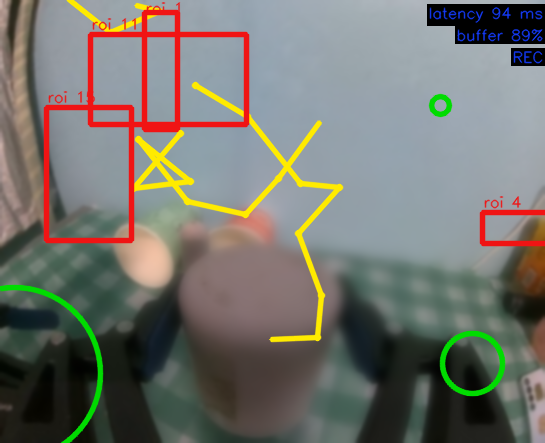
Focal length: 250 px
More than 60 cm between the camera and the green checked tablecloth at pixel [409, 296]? no
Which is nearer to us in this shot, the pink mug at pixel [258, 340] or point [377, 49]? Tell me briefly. The pink mug at pixel [258, 340].
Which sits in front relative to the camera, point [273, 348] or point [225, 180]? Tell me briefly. The nearer one is point [273, 348].
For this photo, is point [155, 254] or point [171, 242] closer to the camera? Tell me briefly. Point [171, 242].
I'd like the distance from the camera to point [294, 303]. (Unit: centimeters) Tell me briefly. That's 8.4 cm.
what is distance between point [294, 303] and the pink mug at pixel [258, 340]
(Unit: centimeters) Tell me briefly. Best guess: 1.9 cm.
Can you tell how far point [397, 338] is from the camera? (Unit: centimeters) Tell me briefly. Approximately 6.9 cm.
